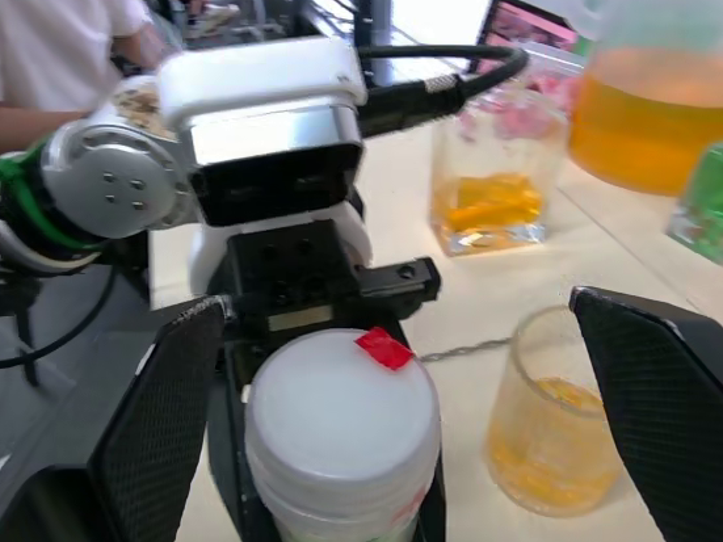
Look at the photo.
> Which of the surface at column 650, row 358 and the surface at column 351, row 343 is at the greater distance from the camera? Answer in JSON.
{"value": "surface at column 351, row 343"}
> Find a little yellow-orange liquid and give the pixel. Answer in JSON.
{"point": [551, 462]}
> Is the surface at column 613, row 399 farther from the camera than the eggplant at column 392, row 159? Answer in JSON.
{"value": null}
